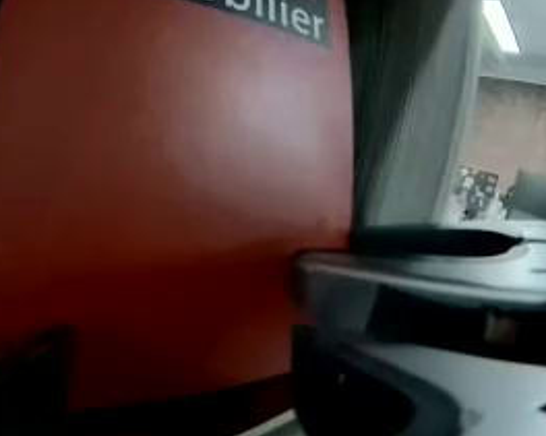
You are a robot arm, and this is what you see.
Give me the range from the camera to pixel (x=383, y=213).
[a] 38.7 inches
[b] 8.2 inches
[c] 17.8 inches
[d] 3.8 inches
b
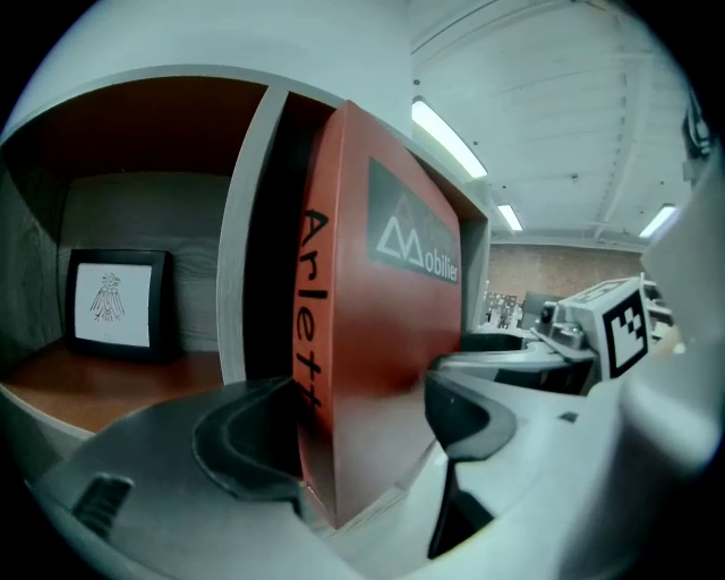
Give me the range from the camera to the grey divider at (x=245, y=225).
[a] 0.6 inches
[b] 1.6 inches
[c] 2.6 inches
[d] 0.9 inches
c
